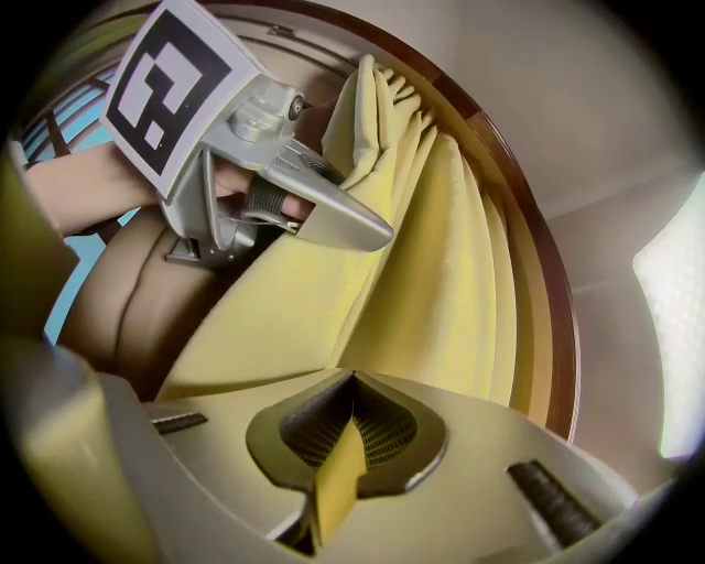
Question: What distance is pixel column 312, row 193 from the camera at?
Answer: The estimated depth of pixel column 312, row 193 from the camera is 8.0 cm.

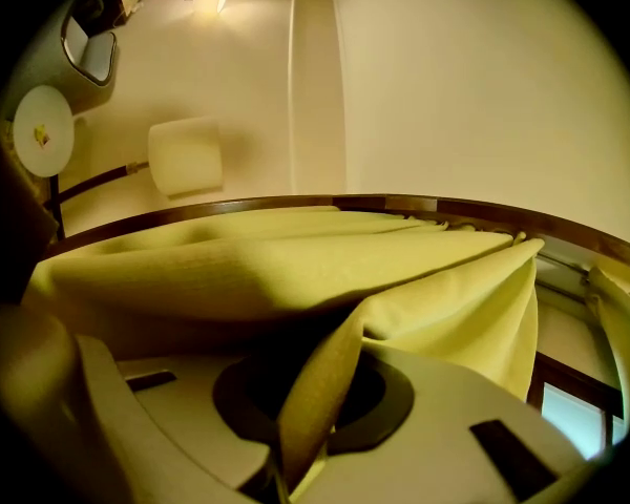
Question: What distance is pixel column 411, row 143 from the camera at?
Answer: The estimated depth of pixel column 411, row 143 from the camera is 91.3 cm.

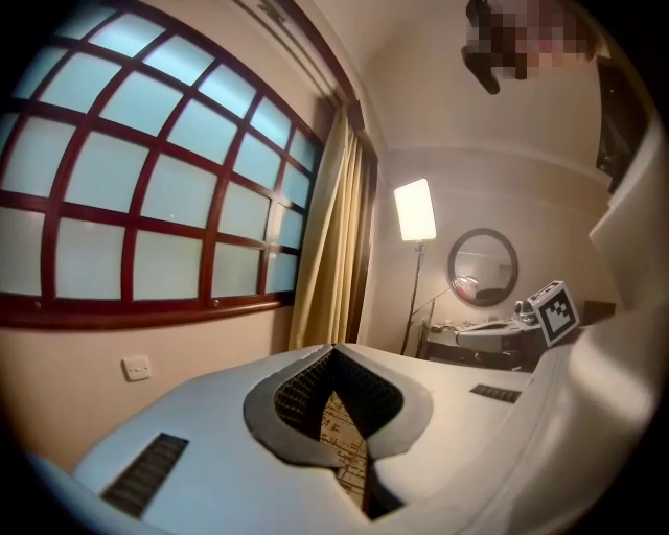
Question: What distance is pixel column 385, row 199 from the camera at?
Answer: The estimated depth of pixel column 385, row 199 from the camera is 172.2 cm.

